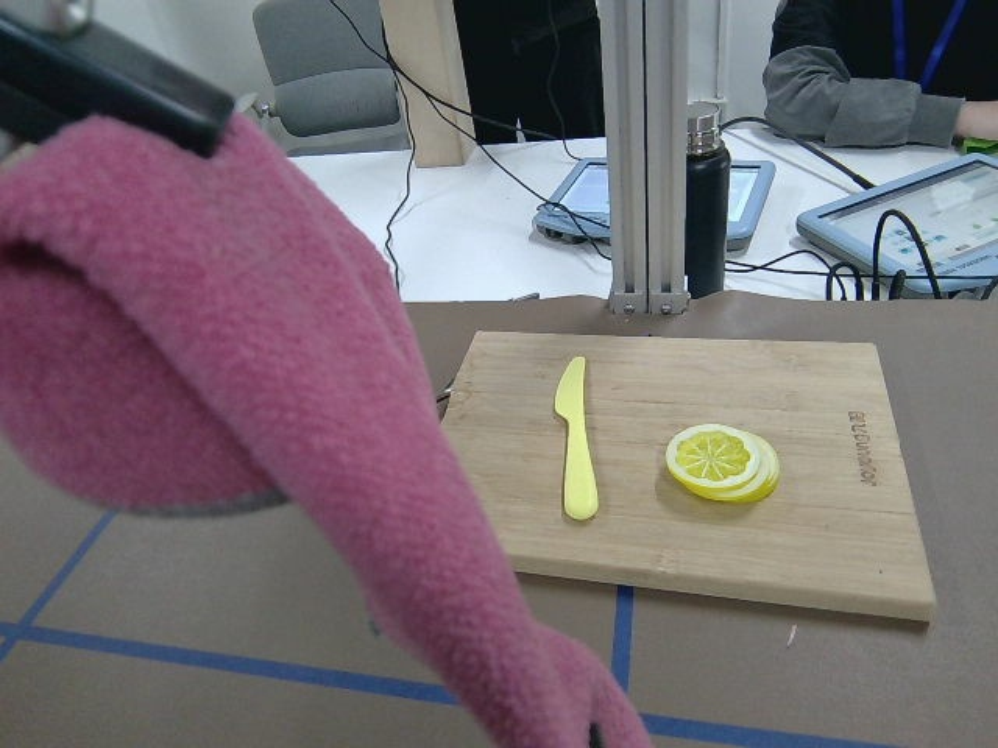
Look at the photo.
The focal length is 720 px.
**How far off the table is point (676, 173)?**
Its height is 136 mm.

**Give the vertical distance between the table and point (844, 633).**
Its height is 0 mm.

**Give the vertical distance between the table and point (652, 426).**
Its height is 15 mm.

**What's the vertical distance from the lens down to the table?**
The camera is at 384 mm.

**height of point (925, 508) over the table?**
It's 0 mm up.

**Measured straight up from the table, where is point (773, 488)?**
It's 17 mm up.

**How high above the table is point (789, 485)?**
It's 15 mm up.

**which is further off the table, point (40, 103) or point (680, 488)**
Point (40, 103) is higher.

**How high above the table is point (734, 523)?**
It's 16 mm up.

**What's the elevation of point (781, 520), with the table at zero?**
It's 15 mm up.

